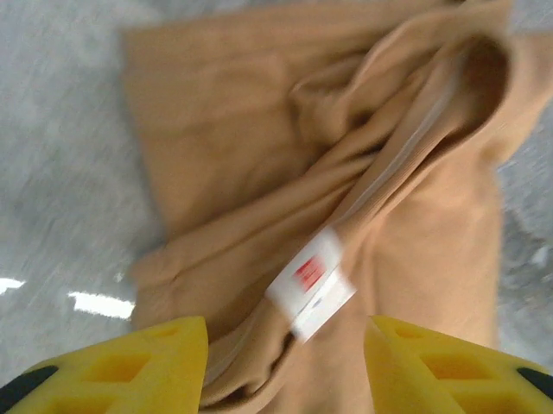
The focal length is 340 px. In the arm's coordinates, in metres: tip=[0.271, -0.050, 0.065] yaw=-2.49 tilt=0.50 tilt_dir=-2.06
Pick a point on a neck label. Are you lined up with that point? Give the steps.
Neck label: at (311, 284)
Going straight down, the gripper lands at: (260, 304)
Offset right in the picture ≈ 0.017 m
Offset up in the picture ≈ 0.004 m
Picture right, in the arm's axes = (cos(yaw), sin(yaw)) = (cos(-2.49), sin(-2.49)) = (-0.795, -0.606)
Picture up, in the arm's axes = (-sin(yaw), cos(yaw)) = (0.606, -0.795)
Move = offset right * picture right + offset up * picture up = 0.017 * (-0.795, -0.606) + 0.004 * (0.606, -0.795) = (-0.011, -0.013) m
Goal = tip + move = (0.271, -0.050) + (-0.011, -0.013) = (0.260, -0.063) m
Distance to move = sqrt((-0.011)^2 + (-0.013)^2) = 0.017 m
Lined up (within 0.02 m)? 0.017 < 0.02, so yes
